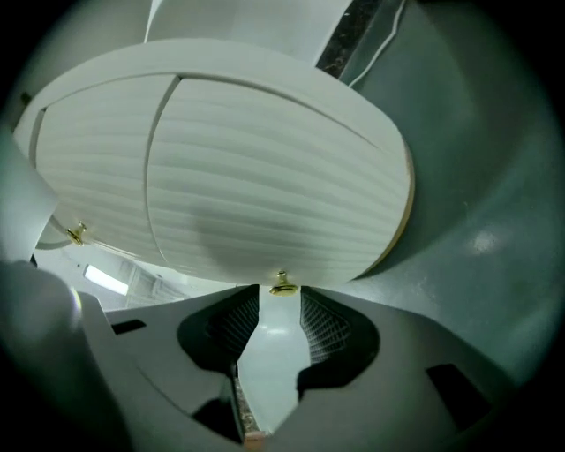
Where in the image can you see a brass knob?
(283, 283)

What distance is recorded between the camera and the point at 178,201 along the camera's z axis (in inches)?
2.78

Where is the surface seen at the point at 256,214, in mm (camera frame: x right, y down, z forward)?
(-17, -7, 85)

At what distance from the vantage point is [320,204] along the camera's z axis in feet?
0.293

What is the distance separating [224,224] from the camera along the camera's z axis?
8.5 centimetres

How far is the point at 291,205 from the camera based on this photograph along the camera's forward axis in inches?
3.40

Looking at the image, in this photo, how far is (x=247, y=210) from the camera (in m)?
0.083

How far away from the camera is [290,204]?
0.282 feet

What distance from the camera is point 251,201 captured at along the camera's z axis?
0.264ft

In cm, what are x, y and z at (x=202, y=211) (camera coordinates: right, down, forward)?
(-5.1, -0.9, 7.7)

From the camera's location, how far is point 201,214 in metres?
0.078
